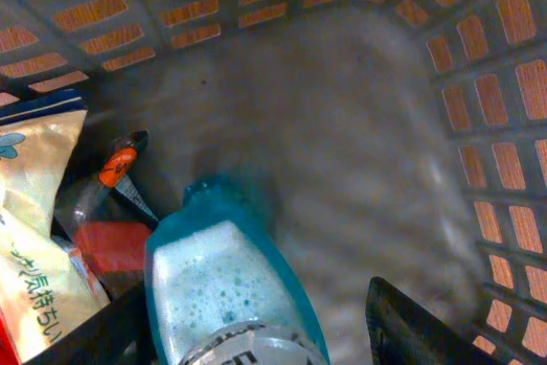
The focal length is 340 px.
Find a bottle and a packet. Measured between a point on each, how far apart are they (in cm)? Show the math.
Bottle: at (224, 288), depth ≈ 7.1 cm
Packet: at (1, 267), depth ≈ 13.0 cm
Difference across the image ≈ 9.4 cm
Depth difference = 13.0 - 7.1 = 5.9 cm
Distance = √(difference across the image² + depth difference²) = √(9.4² + 5.9²) = 11.1 cm
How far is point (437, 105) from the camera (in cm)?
20.0
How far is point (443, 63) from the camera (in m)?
0.18
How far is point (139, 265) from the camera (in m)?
0.17
